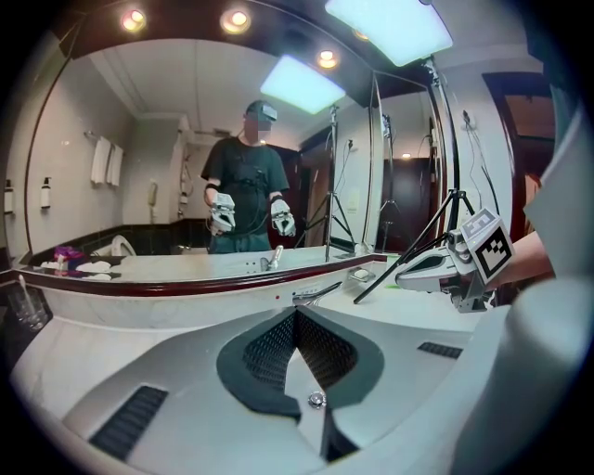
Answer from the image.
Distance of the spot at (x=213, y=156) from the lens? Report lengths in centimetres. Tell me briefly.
Roughly 68.7 cm.

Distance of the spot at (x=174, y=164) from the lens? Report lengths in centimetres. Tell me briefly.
Roughly 115.0 cm.

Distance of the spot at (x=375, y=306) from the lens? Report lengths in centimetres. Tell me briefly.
Roughly 41.4 cm.

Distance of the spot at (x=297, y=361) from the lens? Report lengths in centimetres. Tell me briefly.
Roughly 23.0 cm.

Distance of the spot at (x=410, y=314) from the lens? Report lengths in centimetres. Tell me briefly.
Roughly 35.6 cm.

